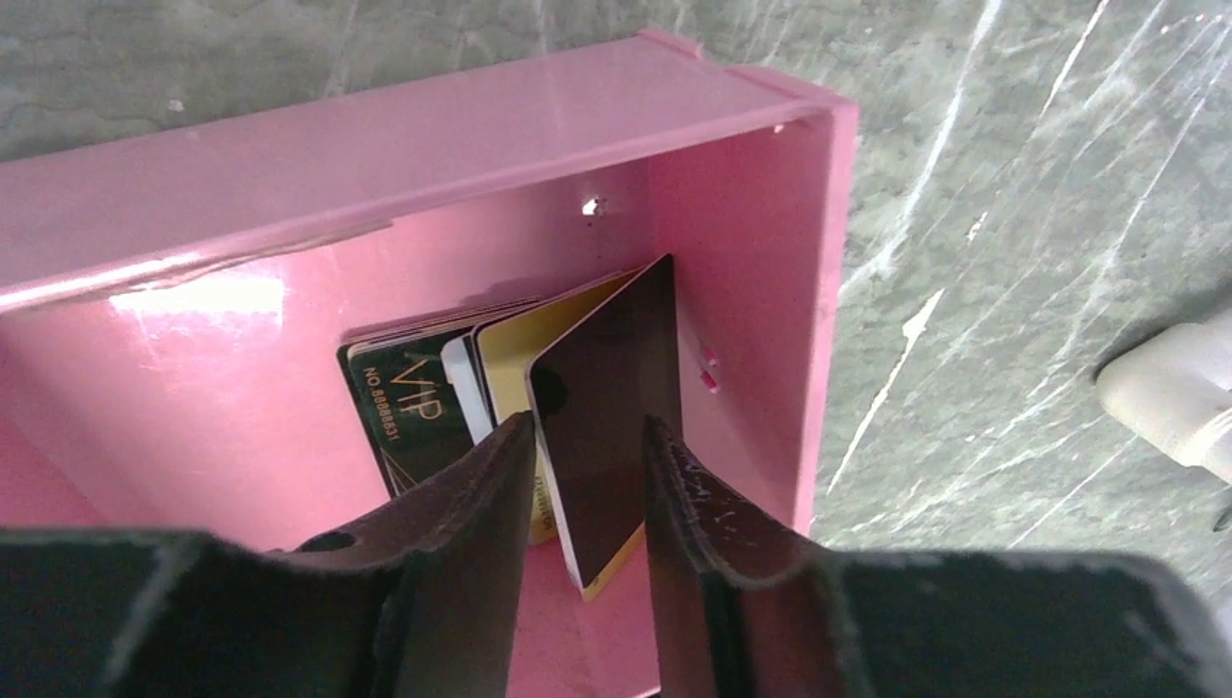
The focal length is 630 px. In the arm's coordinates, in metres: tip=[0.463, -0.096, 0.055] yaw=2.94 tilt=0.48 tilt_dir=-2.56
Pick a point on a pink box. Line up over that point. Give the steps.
Pink box: at (220, 240)
Spot straight below the gripper: (581, 412)
Gap right in the picture: about -0.057 m
Gap up in the picture: about 0.064 m
Picture right, in the arm's axes = (cos(yaw), sin(yaw)) = (cos(2.94), sin(2.94)) = (-0.980, 0.200)
Picture up, in the arm's axes = (-sin(yaw), cos(yaw)) = (-0.200, -0.980)
Move = gap right * picture right + gap up * picture up = -0.057 * (-0.980, 0.200) + 0.064 * (-0.200, -0.980) = (0.043, -0.074) m
Target = tip + move = (0.463, -0.096) + (0.043, -0.074) = (0.506, -0.170) m
Distance to move = sqrt(0.043^2 + (-0.074)^2) = 0.086 m
Lined up already (within 0.02 m)? 0.086 >= 0.02, so no
